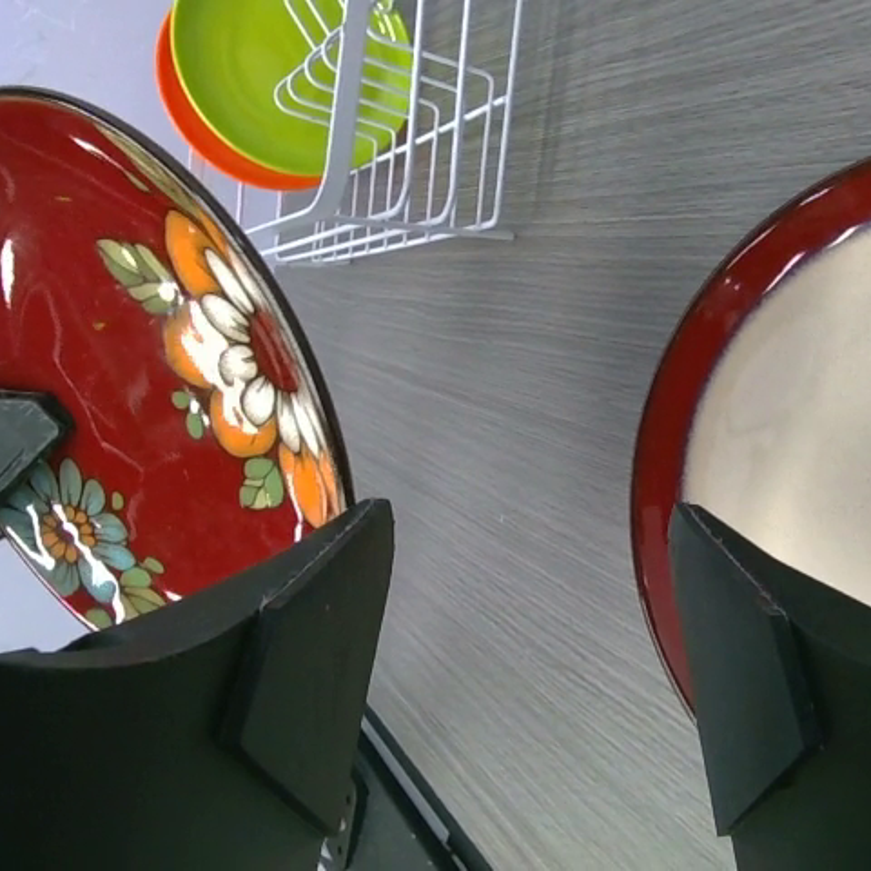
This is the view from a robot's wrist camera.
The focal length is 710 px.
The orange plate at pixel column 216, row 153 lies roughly four hundred forty-eight millimetres from the fingertips.
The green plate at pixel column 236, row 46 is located four hundred thirty-four millimetres from the end effector's fingertips.
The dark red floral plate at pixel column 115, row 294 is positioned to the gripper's left.
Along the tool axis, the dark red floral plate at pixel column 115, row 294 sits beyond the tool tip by fifty-one millimetres.
